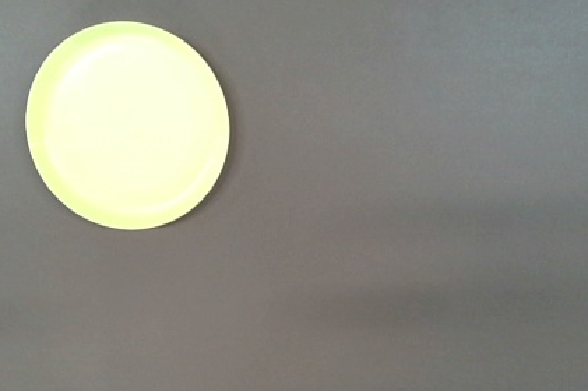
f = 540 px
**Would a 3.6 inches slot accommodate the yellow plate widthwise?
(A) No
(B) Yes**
A

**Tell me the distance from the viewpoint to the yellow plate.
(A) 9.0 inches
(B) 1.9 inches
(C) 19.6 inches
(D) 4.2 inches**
C

